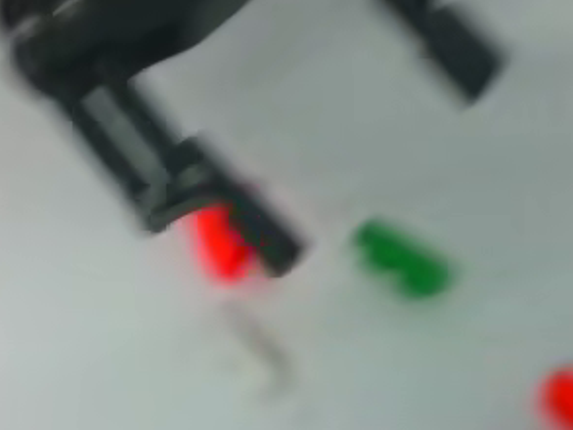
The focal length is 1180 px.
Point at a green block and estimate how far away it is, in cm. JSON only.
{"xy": [421, 272], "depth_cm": 39.5}
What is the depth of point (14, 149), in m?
0.438
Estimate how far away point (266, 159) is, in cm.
42.5
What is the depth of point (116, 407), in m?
0.387
